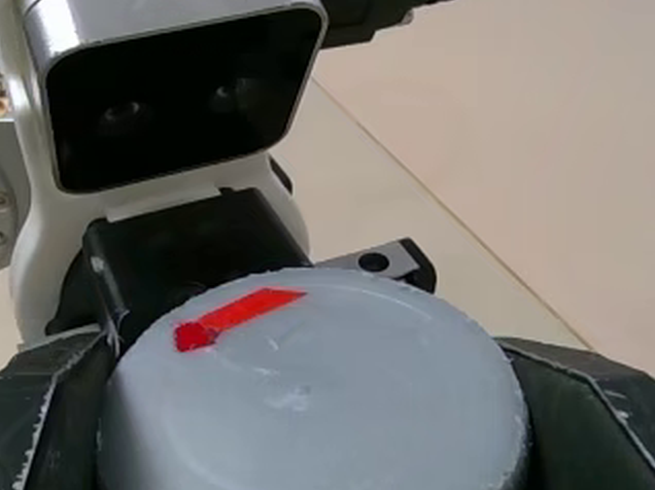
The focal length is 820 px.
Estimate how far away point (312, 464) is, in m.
0.08
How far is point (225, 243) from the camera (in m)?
0.14
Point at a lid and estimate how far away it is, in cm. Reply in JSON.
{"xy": [312, 449], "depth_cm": 8.3}
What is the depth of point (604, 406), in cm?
7.3
